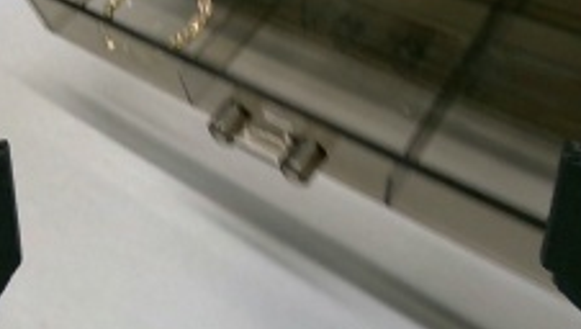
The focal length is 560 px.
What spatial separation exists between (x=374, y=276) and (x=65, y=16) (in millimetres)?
137

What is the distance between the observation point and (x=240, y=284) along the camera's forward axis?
18.6cm

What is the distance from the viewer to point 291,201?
202 mm

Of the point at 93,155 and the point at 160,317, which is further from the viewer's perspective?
the point at 93,155

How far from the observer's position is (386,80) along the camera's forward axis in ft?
0.745

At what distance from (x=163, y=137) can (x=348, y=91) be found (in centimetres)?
7.6

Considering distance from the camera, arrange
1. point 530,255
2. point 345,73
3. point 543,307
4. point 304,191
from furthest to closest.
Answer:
point 345,73 → point 304,191 → point 543,307 → point 530,255

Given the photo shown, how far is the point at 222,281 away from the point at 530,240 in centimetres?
9.5

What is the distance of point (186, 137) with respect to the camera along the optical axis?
0.219 m

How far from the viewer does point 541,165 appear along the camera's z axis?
0.204 meters

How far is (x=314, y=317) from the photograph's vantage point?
180mm

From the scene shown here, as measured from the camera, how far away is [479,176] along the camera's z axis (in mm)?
203

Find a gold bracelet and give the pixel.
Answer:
(163, 6)

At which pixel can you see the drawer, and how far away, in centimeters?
[289,70], 23.4 centimeters

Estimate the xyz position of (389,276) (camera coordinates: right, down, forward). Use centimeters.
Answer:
(3.1, 3.5, 18.6)

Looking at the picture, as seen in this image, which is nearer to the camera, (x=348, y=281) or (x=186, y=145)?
(x=348, y=281)

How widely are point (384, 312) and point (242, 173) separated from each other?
0.226 ft

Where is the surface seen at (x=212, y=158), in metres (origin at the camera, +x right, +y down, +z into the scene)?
(-0.030, -0.003, 0.213)

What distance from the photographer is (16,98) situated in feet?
0.766
